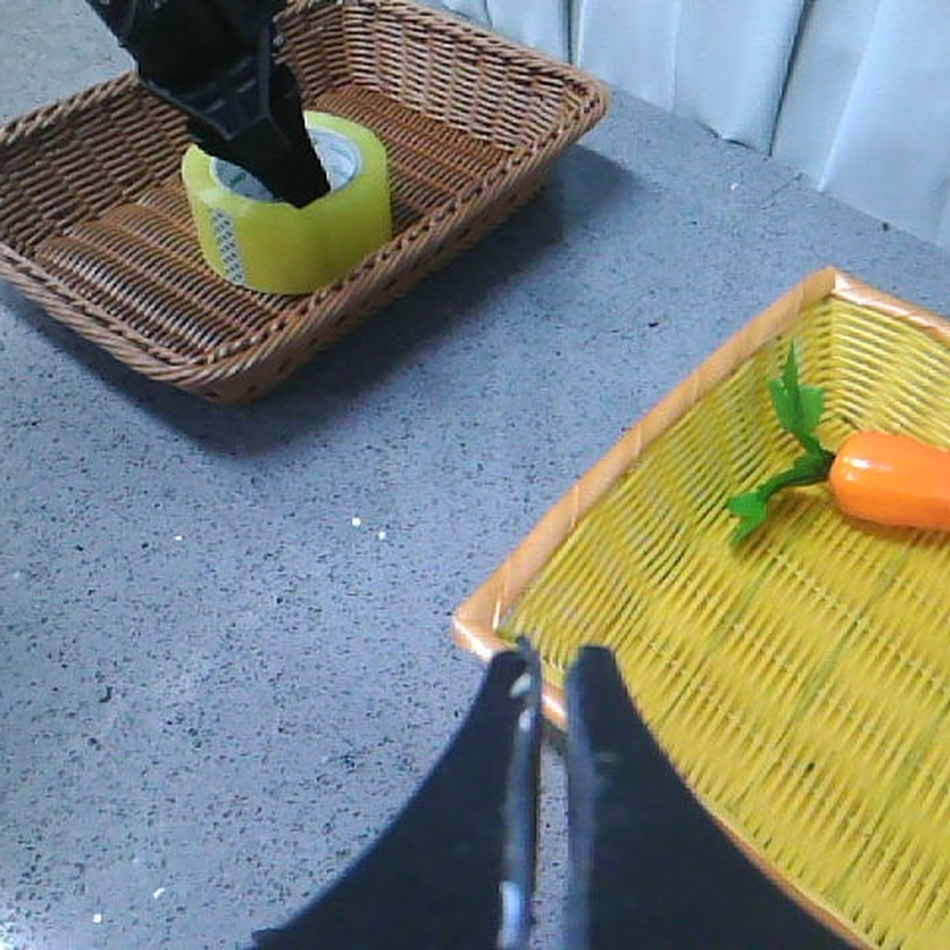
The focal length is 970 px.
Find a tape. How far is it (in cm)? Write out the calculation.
Pixel: (270, 246)
Edges: (198, 234), (388, 178)
Span in the image = √((388 - 198)² + (234 - 178)²) = 198 px
True span ≈ 10.6 cm
Depth = focal length · true span / span in the image = 970 · 10.6 / 198 = 51.9 cm
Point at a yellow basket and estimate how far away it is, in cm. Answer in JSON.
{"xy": [838, 677], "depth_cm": 40.9}
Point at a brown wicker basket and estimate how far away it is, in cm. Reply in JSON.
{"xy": [64, 198], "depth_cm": 56.3}
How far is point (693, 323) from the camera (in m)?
0.564
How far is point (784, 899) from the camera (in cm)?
6.7
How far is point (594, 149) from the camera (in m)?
0.680
